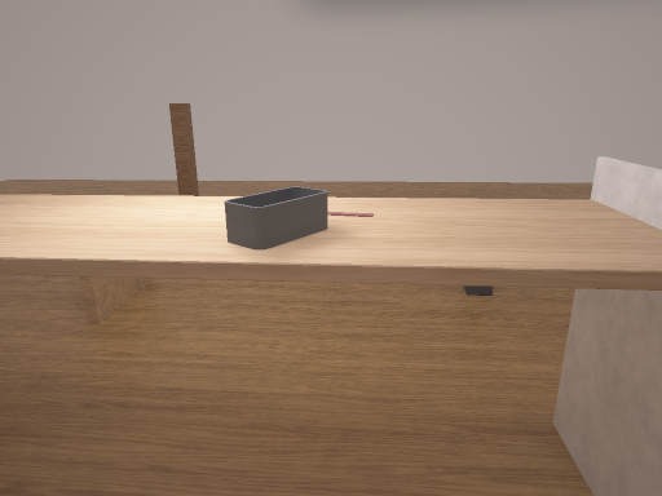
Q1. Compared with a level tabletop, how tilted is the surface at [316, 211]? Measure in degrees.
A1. 90

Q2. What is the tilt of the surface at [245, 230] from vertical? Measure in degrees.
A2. 0

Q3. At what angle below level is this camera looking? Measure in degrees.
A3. 18

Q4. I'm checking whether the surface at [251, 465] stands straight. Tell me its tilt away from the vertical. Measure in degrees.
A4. 90

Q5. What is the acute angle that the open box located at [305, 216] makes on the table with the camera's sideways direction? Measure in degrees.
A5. 51

